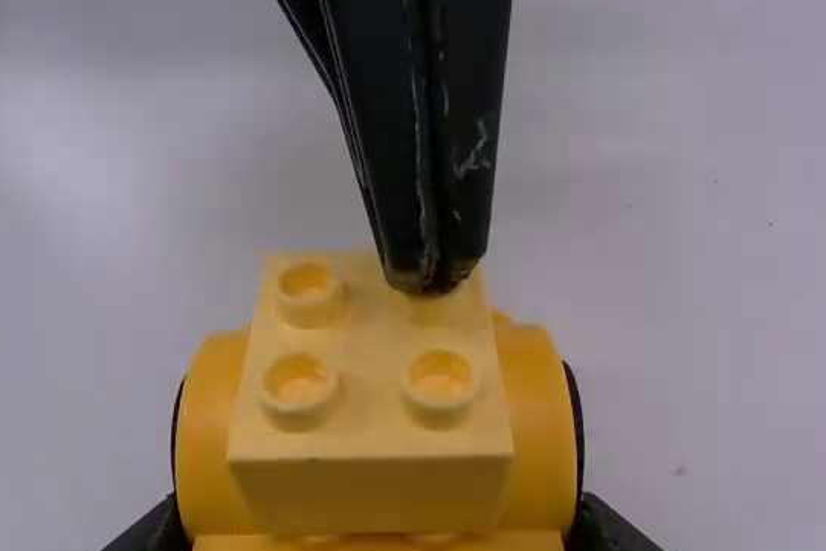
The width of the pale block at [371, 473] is 3.1 cm.
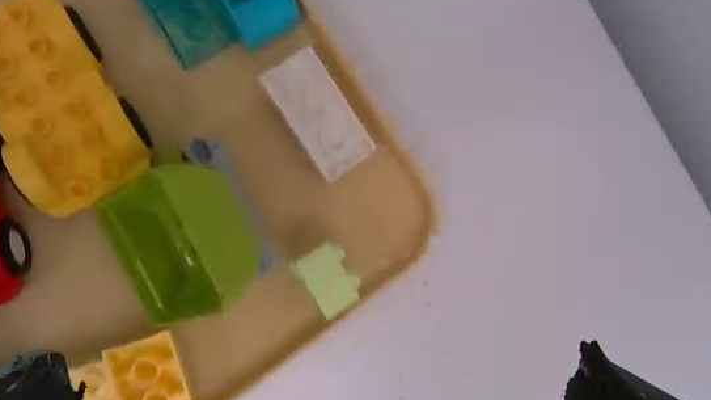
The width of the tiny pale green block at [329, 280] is 2.2 cm.
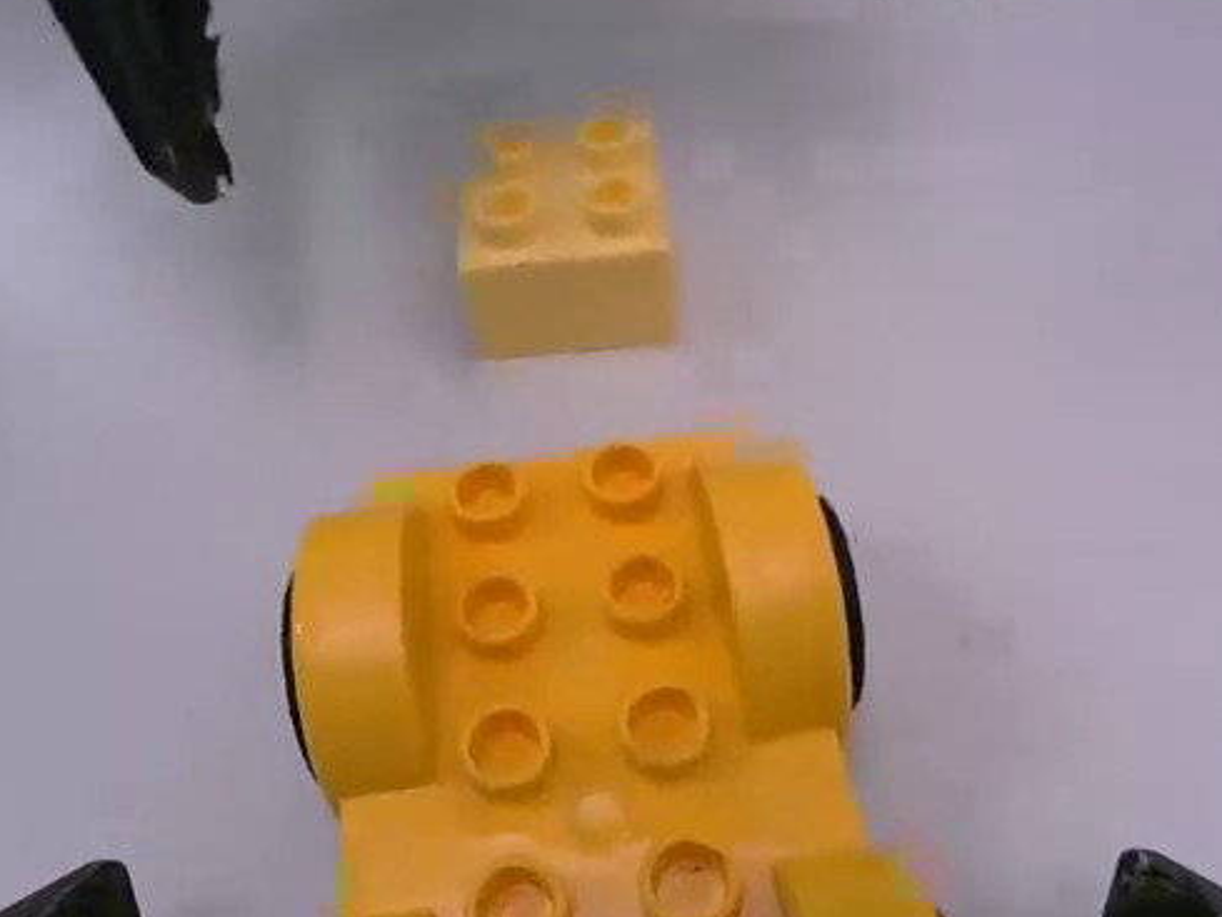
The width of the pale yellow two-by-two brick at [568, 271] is 3.2 cm.
